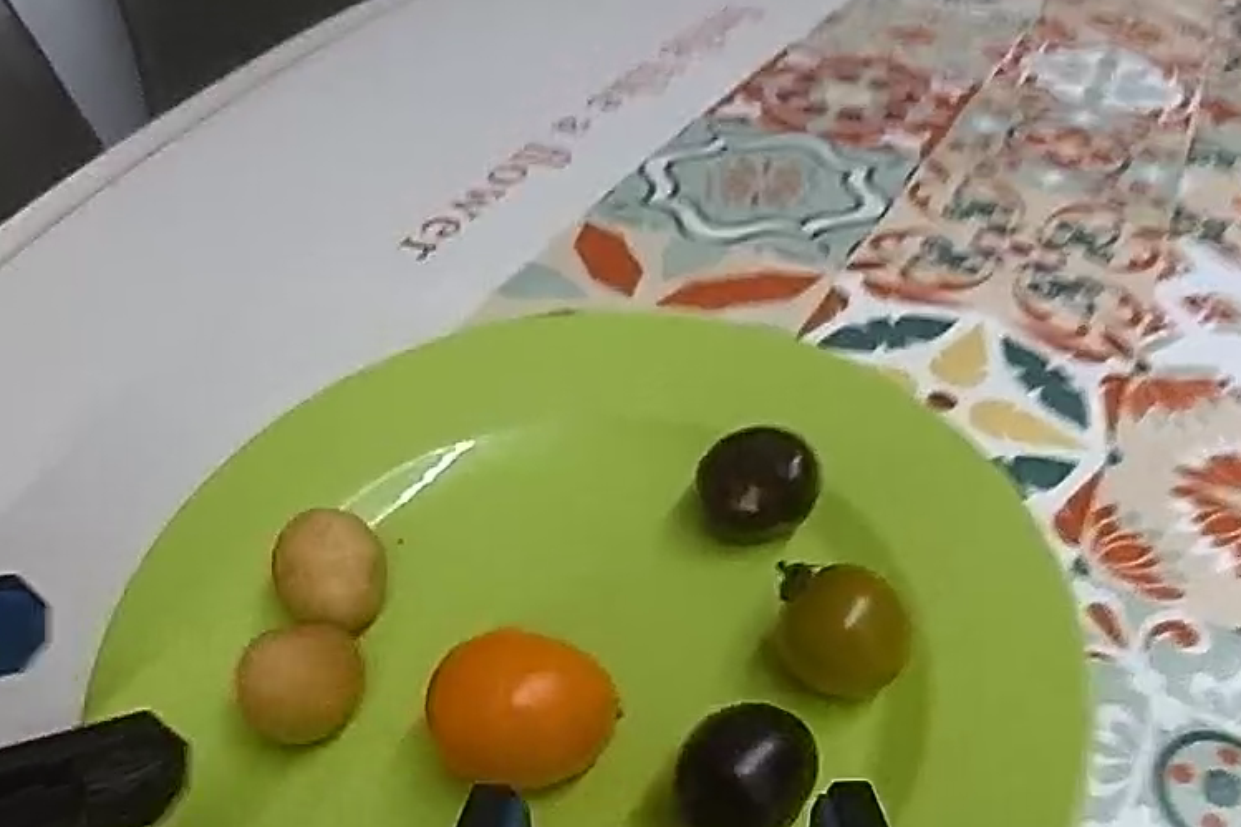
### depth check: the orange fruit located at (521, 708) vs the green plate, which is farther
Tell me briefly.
Looks like the green plate.

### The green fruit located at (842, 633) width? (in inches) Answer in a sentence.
That'd be about 1.1 in.

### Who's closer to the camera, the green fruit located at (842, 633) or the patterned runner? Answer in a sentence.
That would be the green fruit.

